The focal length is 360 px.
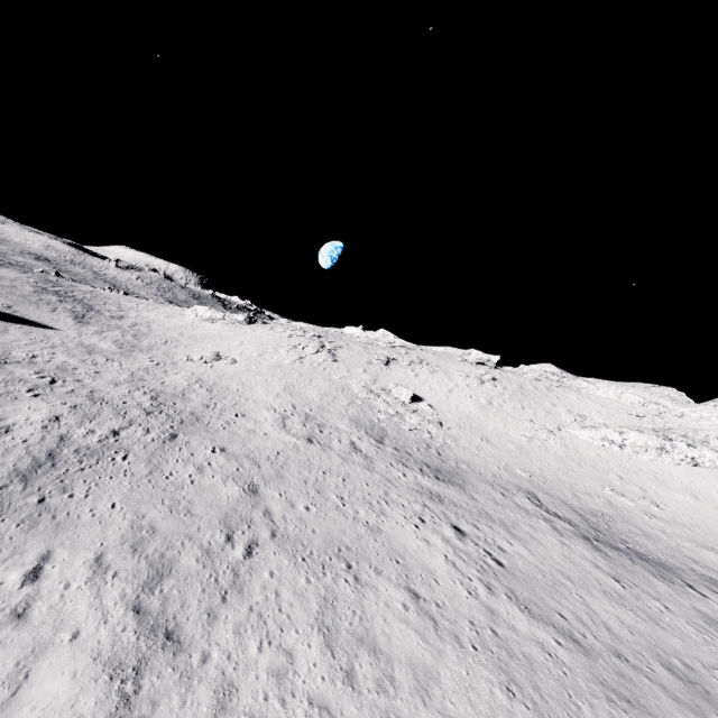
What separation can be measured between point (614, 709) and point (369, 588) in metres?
7.44

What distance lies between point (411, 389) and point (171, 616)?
32528 millimetres

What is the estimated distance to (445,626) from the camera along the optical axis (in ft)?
38.4

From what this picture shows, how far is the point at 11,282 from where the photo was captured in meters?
47.4

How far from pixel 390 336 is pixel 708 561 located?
155 ft

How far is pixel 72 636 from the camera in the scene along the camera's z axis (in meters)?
9.01

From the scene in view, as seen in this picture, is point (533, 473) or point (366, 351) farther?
point (366, 351)

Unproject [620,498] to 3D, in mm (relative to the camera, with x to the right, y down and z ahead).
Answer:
(20215, 10778, 27703)

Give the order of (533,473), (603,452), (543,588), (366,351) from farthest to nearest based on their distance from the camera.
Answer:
(366,351), (603,452), (533,473), (543,588)

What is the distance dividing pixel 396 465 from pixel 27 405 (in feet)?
70.9

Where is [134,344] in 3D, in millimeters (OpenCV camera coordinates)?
(-24436, -1523, 39000)

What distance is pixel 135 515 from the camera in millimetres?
13492

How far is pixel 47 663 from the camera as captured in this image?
27.3 ft

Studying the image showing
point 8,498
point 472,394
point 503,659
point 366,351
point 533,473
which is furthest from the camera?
point 366,351

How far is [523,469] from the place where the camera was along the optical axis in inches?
1168

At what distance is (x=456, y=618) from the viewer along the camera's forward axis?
12109 millimetres

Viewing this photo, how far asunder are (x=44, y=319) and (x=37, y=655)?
4102 cm

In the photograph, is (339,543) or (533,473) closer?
(339,543)

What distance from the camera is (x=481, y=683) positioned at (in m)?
10.0

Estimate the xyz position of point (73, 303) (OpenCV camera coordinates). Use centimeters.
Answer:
(-3803, -740, 4781)

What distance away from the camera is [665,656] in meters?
12.4

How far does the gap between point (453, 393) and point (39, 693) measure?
3844 centimetres

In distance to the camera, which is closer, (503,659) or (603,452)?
(503,659)
